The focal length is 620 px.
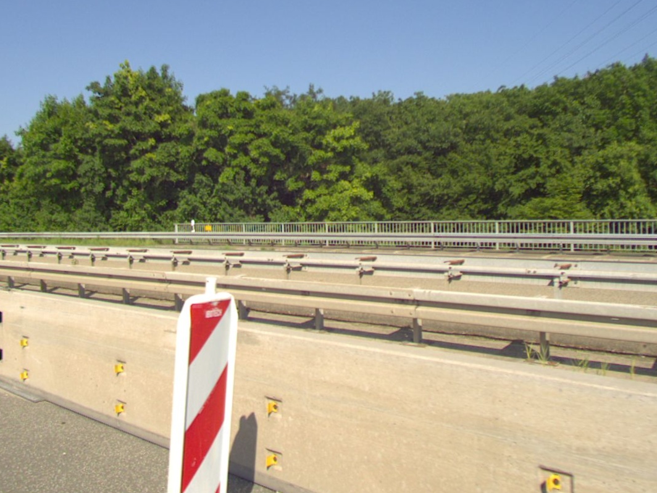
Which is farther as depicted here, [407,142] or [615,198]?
[407,142]

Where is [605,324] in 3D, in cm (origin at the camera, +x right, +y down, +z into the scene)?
(232, 63, 552)

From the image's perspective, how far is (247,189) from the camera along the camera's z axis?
3343 cm

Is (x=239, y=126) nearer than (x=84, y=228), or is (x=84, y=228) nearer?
(x=239, y=126)

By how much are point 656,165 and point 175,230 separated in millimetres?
26005

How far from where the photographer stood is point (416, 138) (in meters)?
47.8

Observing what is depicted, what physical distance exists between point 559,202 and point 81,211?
94.7 ft

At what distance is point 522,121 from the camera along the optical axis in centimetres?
4234

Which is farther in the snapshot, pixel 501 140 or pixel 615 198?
pixel 501 140

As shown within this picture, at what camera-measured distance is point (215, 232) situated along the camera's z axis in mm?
33825

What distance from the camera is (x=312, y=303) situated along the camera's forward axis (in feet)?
23.7

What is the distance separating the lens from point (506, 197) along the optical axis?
3948cm

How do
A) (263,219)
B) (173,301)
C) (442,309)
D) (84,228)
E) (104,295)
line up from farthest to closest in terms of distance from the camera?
(84,228)
(263,219)
(104,295)
(173,301)
(442,309)

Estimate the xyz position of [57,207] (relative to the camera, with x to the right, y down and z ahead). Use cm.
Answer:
(-1818, -251, 3966)

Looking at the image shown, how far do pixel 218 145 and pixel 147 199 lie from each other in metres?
6.16

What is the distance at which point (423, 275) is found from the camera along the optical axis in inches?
340

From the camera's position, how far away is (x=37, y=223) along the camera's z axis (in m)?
41.1

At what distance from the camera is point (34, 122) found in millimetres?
40663

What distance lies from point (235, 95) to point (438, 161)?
17.0 m

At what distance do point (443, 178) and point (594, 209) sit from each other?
1175cm

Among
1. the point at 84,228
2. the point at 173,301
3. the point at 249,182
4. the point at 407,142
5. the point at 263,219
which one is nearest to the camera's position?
the point at 173,301

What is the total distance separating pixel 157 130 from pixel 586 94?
27.3 meters

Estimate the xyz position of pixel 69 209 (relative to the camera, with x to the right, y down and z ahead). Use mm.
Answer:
(-17258, -2373, 39481)
